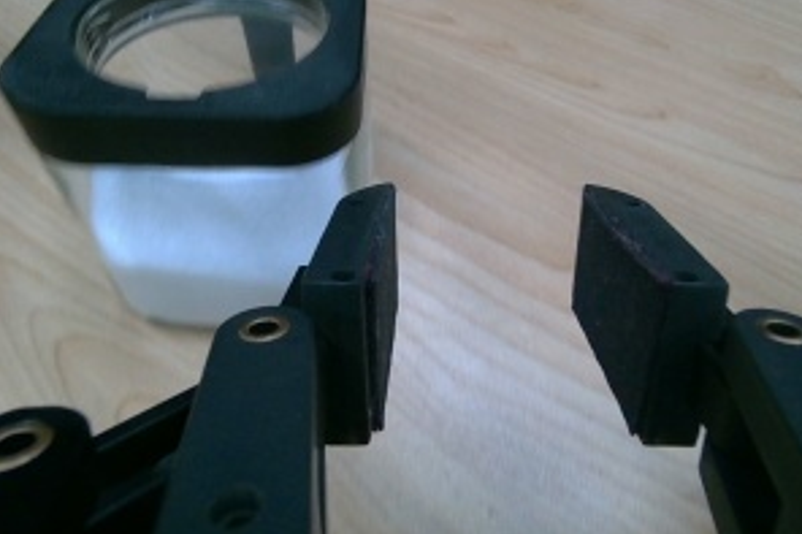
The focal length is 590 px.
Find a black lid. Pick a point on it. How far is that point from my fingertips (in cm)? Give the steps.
Where the fingertips would meet: at (486, 259), depth ~ 11.2 cm
Black lid: at (280, 120), depth ~ 11.4 cm
Ahead = object depth - fingertip depth = 11.4 - 11.2 = 0.2 cm
Right of the fingertips ~ -4.0 cm
Down from the fingertips ~ -2.7 cm
Total distance = sqrt(ahead**2 + right**2 + down**2) = sqrt(0.2**2 + (-4.0)**2 + (-2.7)**2) = 4.8 cm
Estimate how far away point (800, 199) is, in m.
0.23
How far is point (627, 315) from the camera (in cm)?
8.7
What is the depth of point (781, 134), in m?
0.25
